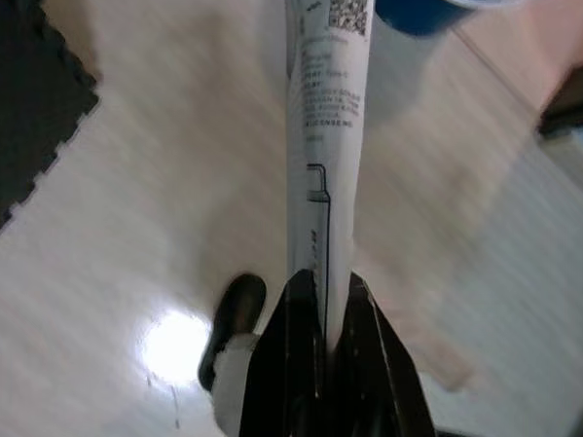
What distance is the long white printed tube at (325, 127) from the camera at in millimetres? A rough figure will do. Answer in JSON. -> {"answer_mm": 79}
Can you tell if pixel (73, 371) is more than 1000 millimetres away from the camera? Answer in JSON. -> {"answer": false}
Check if pixel (200, 212) is closer to camera than pixel (348, 223). Answer in JSON. -> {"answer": false}
Would you say pixel (94, 276) is behind pixel (451, 357), depth-wise, from the camera's view? Answer in JSON. -> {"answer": false}
what is distance of pixel (115, 416) to the camera
In millimetres, please. A rough figure will do. Answer in JSON. -> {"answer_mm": 557}
Pixel (185, 71) — depth in millimetres? A rough figure will do. Answer in JSON. -> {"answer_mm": 592}
